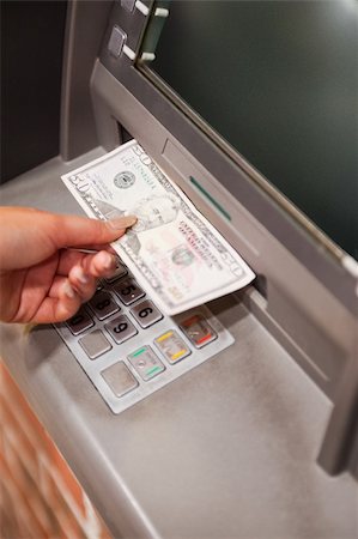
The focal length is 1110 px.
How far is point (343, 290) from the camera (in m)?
0.78
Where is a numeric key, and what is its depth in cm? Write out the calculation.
Location: (121, 328)
Edges: (104, 325), (137, 332)
Apparent size = √((137 - 104)² + (332 - 325)²) = 34 px
True size ≈ 2.6 cm
Distance = focal length · true size / apparent size = 1110 · 2.6 / 34 = 84.9 cm
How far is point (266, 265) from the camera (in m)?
0.83
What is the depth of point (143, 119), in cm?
91.8
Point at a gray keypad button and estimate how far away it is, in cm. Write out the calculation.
Location: (120, 379)
Edges: (108, 367), (131, 391)
Apparent size = √((131 - 108)² + (391 - 367)²) = 33 px
True size ≈ 2.5 cm
Distance = focal length · true size / apparent size = 1110 · 2.5 / 33 = 84.1 cm
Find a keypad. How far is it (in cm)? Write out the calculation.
Location: (138, 340)
Edges: (60, 334), (230, 344)
Apparent size = √((230 - 60)² + (344 - 334)²) = 170 px
True size ≈ 13.4 cm
Distance = focal length · true size / apparent size = 1110 · 13.4 / 170 = 87.5 cm
